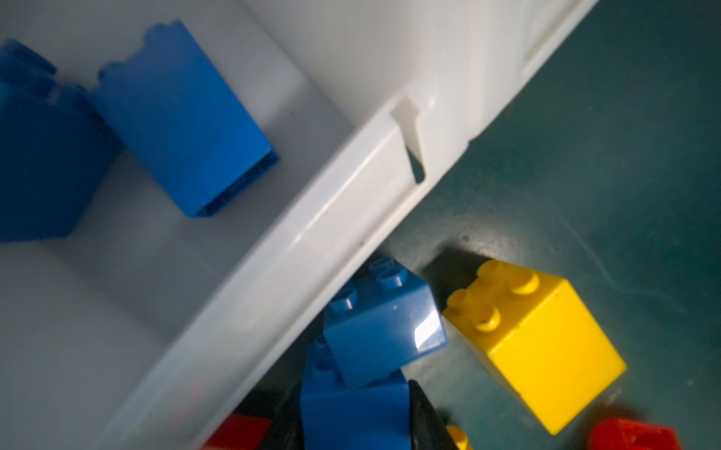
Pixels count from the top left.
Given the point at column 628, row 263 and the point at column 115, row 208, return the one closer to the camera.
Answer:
the point at column 115, row 208
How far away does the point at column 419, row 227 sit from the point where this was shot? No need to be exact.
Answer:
around 101 mm
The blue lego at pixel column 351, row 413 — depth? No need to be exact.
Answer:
around 73 mm
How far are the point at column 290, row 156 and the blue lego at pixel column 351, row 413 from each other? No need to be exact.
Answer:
around 79 mm
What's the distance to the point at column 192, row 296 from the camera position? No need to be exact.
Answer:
around 93 mm
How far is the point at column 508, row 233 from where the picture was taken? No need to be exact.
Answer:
around 105 mm
